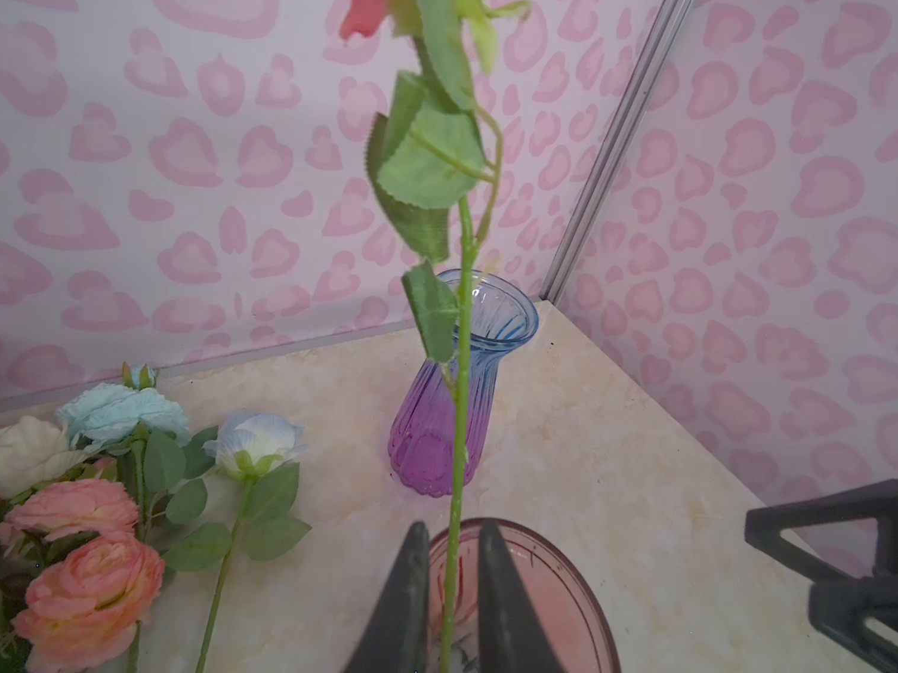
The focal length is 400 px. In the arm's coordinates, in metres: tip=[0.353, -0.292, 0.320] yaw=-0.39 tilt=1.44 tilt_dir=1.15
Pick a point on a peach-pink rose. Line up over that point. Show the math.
Peach-pink rose: at (90, 599)
Where the gripper would land: below the picture
Error right in the picture ≈ -0.172 m
Error up in the picture ≈ 0.067 m
Picture right, in the arm's axes = (cos(yaw), sin(yaw)) = (cos(-0.39), sin(-0.39)) = (0.925, -0.380)
Picture up, in the arm's axes = (-sin(yaw), cos(yaw)) = (0.380, 0.925)
Move = error right * picture right + error up * picture up = -0.172 * (0.925, -0.380) + 0.067 * (0.380, 0.925) = (-0.134, 0.127) m
Goal = tip + move = (0.353, -0.292) + (-0.134, 0.127) = (0.219, -0.165) m
Distance to move = sqrt((-0.134)^2 + 0.127^2) = 0.185 m
Lined up before the move (within 0.02 m)? 0.185 >= 0.02, so no
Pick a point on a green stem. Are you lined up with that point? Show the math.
Green stem: at (249, 485)
Where the gripper would land: below the picture
Error right in the picture ≈ -0.121 m
Error up in the picture ≈ 0.178 m
Picture right, in the arm's axes = (cos(yaw), sin(yaw)) = (cos(-0.39), sin(-0.39)) = (0.925, -0.380)
Picture up, in the arm's axes = (-sin(yaw), cos(yaw)) = (0.380, 0.925)
Move = error right * picture right + error up * picture up = -0.121 * (0.925, -0.380) + 0.178 * (0.380, 0.925) = (-0.044, 0.211) m
Goal = tip + move = (0.353, -0.292) + (-0.044, 0.211) = (0.309, -0.081) m
Distance to move = sqrt((-0.044)^2 + 0.211^2) = 0.216 m
Lined up (within 0.02 m)? 0.216 >= 0.02, so no
